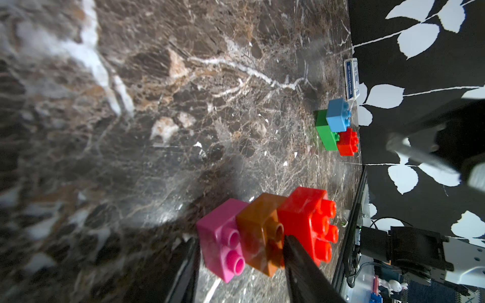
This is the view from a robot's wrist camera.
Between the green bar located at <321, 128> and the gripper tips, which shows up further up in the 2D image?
the green bar located at <321, 128>
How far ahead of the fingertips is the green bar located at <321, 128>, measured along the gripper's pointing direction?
18.3 centimeters
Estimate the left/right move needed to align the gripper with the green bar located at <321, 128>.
right: 12.9 centimeters
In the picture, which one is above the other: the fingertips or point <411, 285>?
the fingertips
